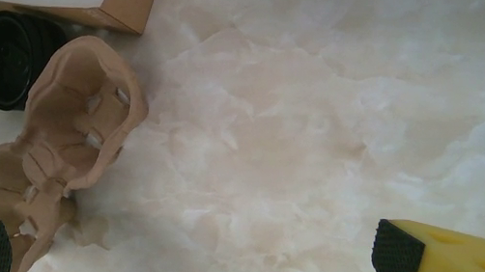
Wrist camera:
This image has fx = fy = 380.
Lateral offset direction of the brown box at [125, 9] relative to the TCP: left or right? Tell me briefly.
The brown box? left.

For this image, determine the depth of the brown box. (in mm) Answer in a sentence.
It's about 309 mm away.

